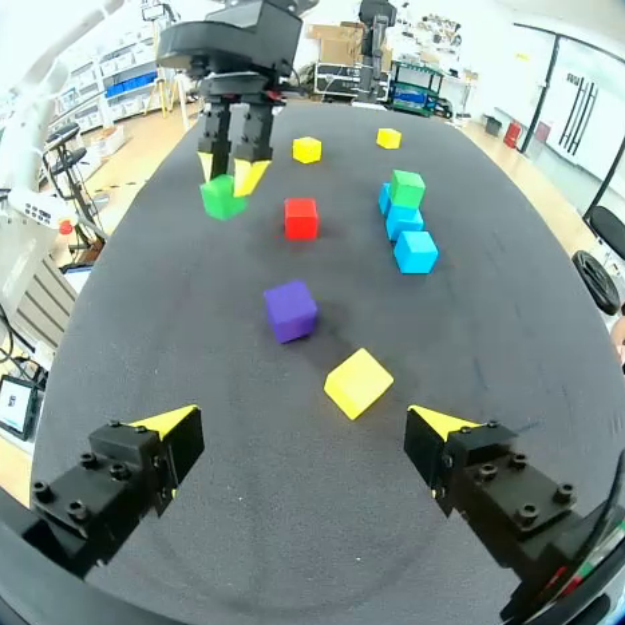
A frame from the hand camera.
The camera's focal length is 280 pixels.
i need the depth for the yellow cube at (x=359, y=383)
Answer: 16.3 centimetres.
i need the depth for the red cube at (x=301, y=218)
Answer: 25.4 centimetres.
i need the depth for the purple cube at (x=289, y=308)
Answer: 19.2 centimetres.
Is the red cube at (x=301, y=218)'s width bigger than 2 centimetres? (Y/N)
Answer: Y.
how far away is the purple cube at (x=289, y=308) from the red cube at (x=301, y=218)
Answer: 10.5 centimetres.
